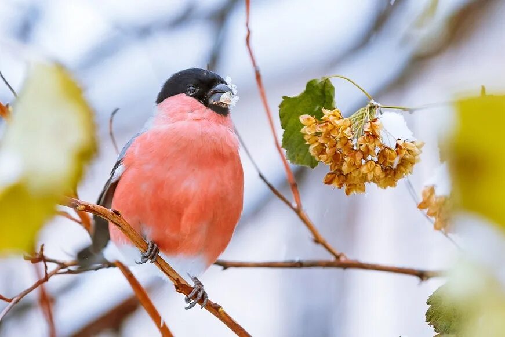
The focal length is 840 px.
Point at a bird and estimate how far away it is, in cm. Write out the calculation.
Position in the image: (177, 181)
Endpoints: (152, 261), (211, 71)
Apparent span = sqrt((211 - 152)^2 + (261 - 71)^2) = 199 px
Real span: about 9.9 cm
Depth = focal length * real span / apparent span = 840 * 9.9 / 199 = 41.8 cm
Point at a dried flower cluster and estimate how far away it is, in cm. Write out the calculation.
Position in the image: (358, 149)
Endpoints: (302, 127), (411, 171)
Apparent span = sqrt((411 - 302)^2 + (171 - 127)^2) = 118 px
Real span: about 4.9 cm
Depth = focal length * real span / apparent span = 840 * 4.9 / 118 = 34.9 cm
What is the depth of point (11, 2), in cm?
55.4
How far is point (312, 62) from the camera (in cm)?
56.1
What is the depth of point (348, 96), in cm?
43.2
